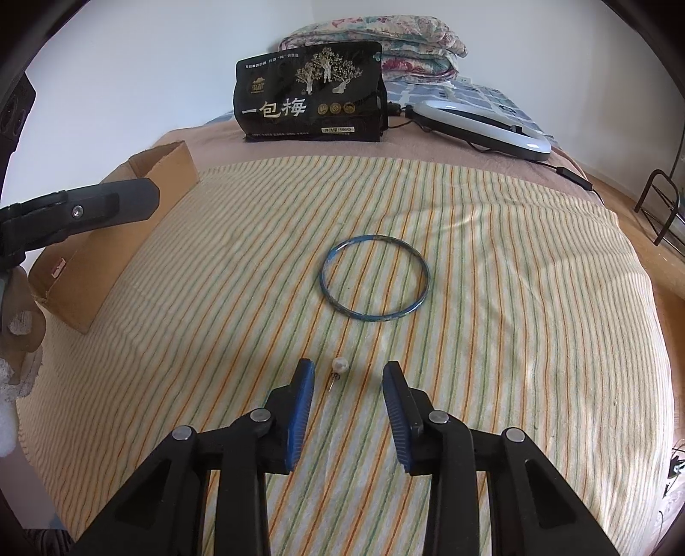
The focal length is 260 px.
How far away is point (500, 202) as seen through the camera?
0.208 meters

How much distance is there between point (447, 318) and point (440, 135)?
1.053ft

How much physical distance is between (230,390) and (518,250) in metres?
0.223

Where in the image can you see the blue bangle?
(376, 277)

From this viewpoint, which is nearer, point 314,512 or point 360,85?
point 314,512

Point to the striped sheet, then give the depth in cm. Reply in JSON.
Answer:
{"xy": [514, 300], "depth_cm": 14.8}

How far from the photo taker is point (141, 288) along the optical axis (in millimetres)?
183

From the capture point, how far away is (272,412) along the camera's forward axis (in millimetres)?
79

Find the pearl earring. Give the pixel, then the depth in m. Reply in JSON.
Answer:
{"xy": [339, 367], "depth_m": 0.135}

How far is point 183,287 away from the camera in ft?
0.584

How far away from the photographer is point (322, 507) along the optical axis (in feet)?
0.309

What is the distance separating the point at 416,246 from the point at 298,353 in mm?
109

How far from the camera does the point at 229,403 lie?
0.416 feet

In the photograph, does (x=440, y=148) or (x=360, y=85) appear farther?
(x=440, y=148)

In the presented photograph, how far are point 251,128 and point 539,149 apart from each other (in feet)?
1.463

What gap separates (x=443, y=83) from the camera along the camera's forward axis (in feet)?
2.388

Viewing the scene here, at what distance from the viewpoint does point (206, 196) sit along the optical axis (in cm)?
25.8

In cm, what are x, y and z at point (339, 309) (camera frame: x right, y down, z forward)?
(-0.3, 0.7, 15.5)

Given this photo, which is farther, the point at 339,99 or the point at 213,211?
the point at 339,99

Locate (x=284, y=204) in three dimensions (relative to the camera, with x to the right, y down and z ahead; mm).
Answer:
(-54, -85, 225)
